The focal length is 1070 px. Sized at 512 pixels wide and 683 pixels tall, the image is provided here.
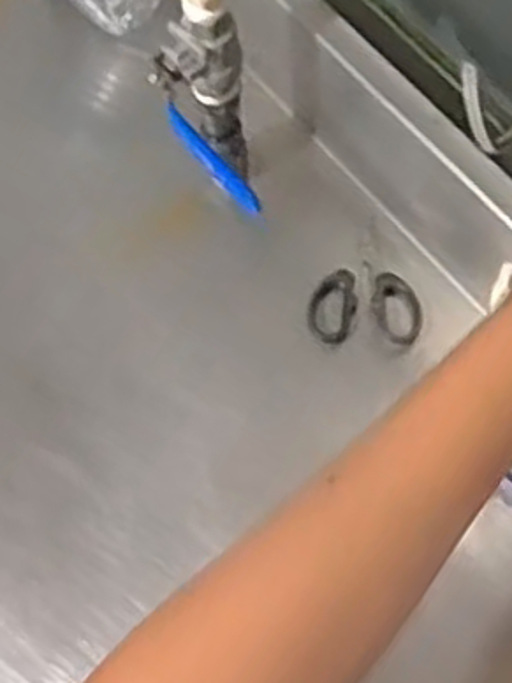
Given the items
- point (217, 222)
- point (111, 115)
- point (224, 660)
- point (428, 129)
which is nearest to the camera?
point (224, 660)

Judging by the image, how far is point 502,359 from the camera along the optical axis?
0.383 meters

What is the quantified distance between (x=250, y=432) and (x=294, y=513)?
0.295 m

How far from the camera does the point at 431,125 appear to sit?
65.0cm

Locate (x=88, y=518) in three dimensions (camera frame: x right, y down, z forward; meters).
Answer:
(-0.103, 0.109, 0.659)

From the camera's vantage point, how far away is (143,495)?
2.186 ft

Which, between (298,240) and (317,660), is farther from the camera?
(298,240)

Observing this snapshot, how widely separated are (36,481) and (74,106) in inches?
14.47

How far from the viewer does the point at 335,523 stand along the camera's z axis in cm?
37.5

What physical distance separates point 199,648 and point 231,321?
345mm

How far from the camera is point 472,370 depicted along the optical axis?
0.384 metres

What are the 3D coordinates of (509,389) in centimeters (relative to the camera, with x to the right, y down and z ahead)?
(9.0, 1.7, 38.2)

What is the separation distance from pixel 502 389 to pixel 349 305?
0.314 metres

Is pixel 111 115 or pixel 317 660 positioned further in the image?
pixel 111 115

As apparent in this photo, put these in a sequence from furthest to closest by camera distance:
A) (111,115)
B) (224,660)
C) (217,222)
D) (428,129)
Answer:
(111,115), (217,222), (428,129), (224,660)

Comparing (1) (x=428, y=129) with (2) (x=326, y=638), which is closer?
(2) (x=326, y=638)

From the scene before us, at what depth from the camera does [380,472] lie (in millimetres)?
377

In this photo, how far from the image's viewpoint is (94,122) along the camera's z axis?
2.940ft

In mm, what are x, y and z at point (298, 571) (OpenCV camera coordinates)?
(15, 80, 372)

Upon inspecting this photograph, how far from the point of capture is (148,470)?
668 millimetres

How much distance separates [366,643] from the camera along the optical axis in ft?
1.220

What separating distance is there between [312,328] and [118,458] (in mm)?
148

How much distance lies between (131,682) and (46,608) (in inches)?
11.61
